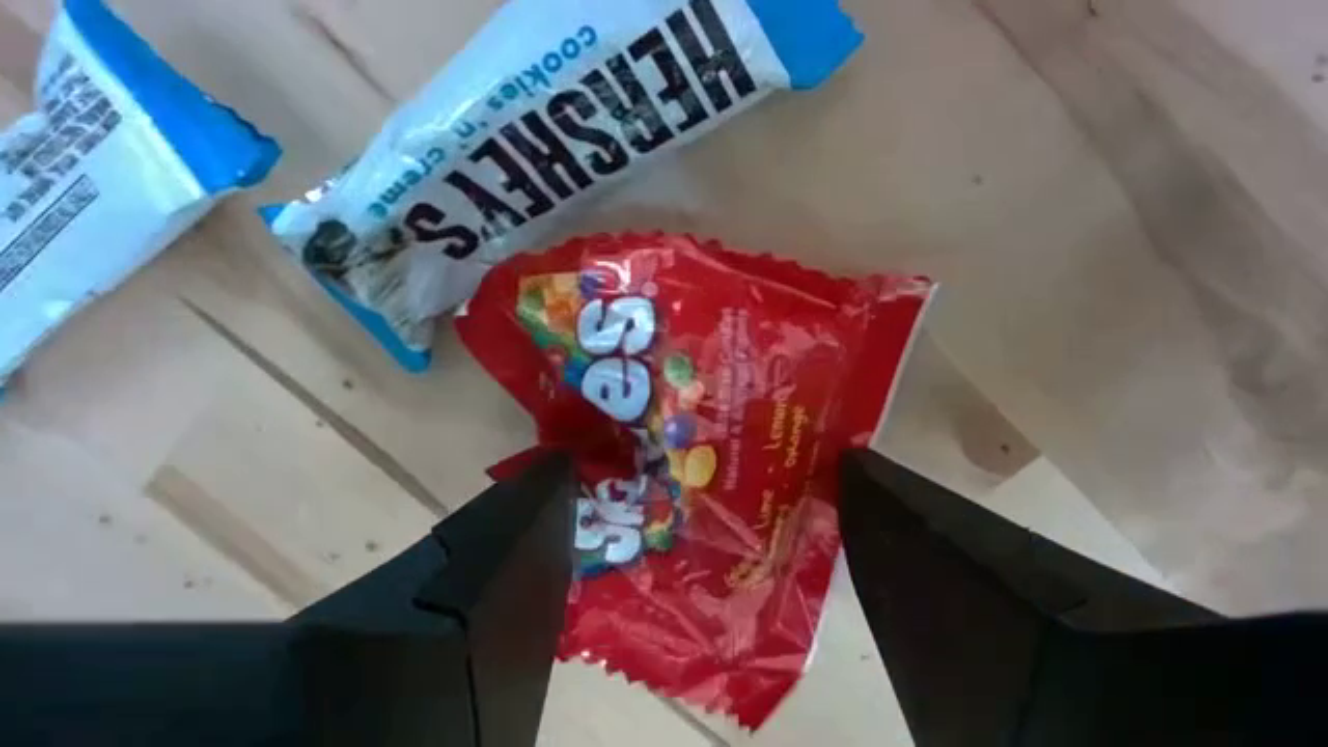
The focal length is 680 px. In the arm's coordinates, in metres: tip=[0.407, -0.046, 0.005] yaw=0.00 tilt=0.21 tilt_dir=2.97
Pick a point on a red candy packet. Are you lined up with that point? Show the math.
Red candy packet: at (694, 360)
Spot straight below the gripper: (726, 484)
Error right in the picture: about -0.004 m
Error up in the picture: about 0.024 m
Picture right, in the arm's axes = (cos(yaw), sin(yaw)) = (cos(0.00), sin(0.00)) = (1.000, 0.000)
Picture up, in the arm's axes = (-sin(yaw), cos(yaw)) = (0.000, 1.000)
Move = error right * picture right + error up * picture up = -0.004 * (1.000, 0.000) + 0.024 * (0.000, 1.000) = (-0.004, 0.024) m
Target = tip + move = (0.407, -0.046) + (-0.004, 0.024) = (0.403, -0.022) m
Length of the move = sqrt((-0.004)^2 + 0.024^2) = 0.024 m
Lined up (within 0.02 m)? 0.024 >= 0.02, so no
